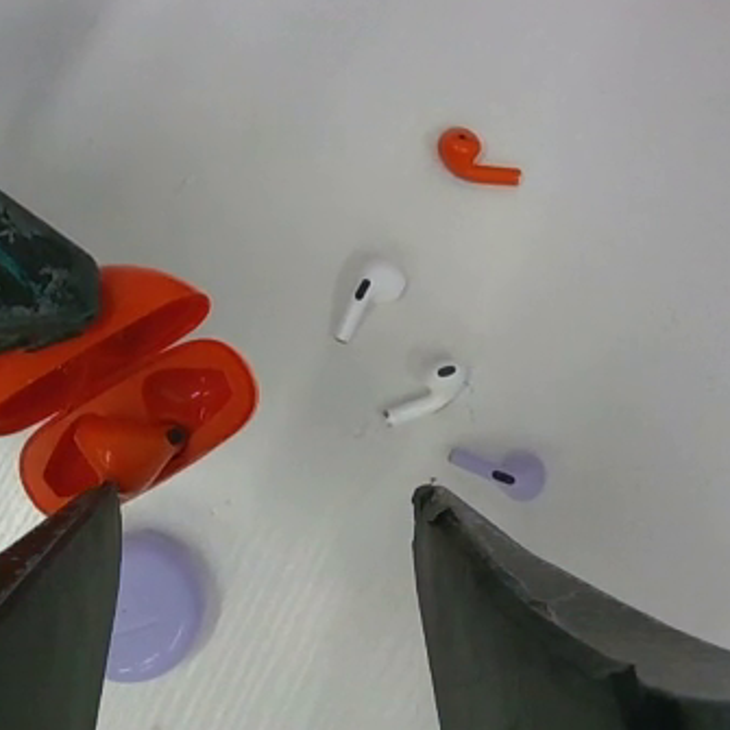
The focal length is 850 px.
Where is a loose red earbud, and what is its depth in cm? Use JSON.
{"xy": [467, 155], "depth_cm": 30.3}
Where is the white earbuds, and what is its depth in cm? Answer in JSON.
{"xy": [369, 295], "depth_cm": 29.4}
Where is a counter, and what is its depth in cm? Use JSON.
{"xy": [626, 11], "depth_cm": 31.4}
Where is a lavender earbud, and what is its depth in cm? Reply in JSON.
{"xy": [500, 469], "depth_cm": 28.8}
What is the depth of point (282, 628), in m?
0.296
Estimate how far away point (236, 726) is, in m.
0.293
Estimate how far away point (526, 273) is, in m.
0.306
